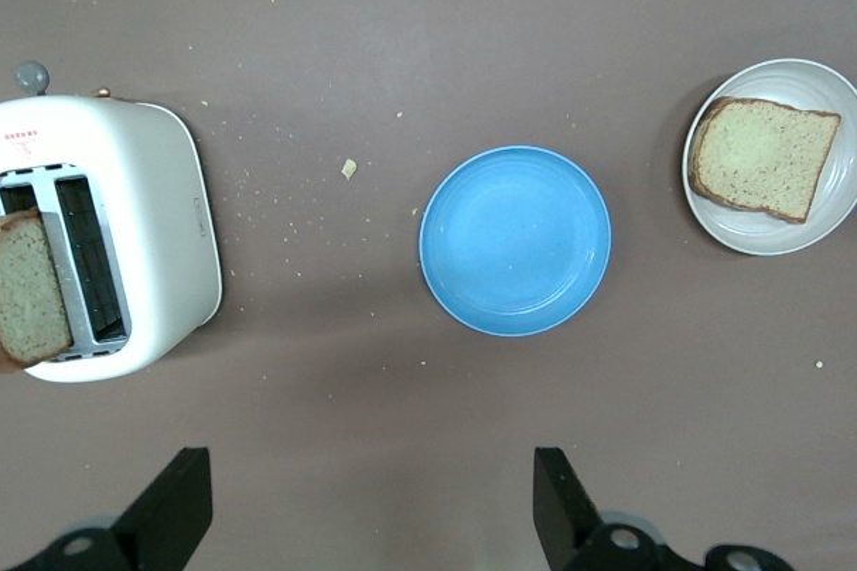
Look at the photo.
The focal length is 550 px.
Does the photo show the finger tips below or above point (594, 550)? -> above
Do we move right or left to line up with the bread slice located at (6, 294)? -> left
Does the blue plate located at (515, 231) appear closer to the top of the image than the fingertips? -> yes
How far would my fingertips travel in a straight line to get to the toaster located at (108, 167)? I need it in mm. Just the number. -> 343
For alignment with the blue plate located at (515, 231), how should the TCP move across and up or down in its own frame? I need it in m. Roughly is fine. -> right by 0.12, then up by 0.05
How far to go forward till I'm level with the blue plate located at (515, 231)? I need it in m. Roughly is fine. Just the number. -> 0.42
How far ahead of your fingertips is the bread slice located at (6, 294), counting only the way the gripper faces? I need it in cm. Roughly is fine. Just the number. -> 20
